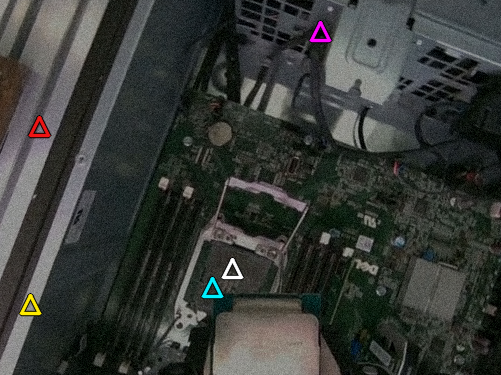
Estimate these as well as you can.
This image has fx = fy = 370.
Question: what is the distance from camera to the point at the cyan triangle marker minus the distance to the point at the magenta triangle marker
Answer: 4.3 cm

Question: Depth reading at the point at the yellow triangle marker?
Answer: 15.4 cm

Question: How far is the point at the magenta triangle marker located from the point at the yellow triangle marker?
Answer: 23.7 cm

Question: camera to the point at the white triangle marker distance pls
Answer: 30.3 cm

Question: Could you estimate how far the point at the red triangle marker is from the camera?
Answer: 32.7 cm

